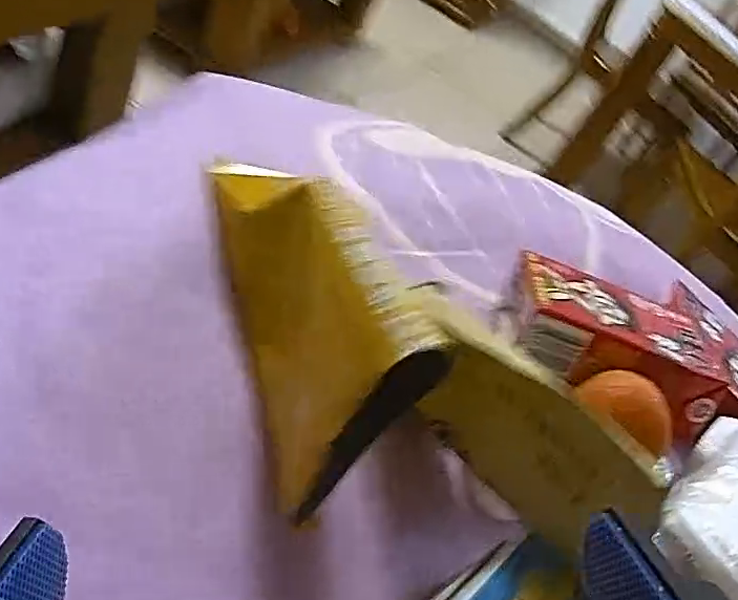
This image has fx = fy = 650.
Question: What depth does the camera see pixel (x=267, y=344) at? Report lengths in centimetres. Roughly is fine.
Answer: 18

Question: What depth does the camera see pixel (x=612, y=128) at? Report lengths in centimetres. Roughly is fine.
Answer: 185

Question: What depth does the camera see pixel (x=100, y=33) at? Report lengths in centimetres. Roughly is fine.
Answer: 86

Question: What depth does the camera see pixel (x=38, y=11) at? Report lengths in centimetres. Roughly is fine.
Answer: 73

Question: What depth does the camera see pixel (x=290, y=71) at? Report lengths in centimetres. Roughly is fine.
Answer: 185

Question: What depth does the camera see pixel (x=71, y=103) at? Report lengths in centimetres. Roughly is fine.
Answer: 95

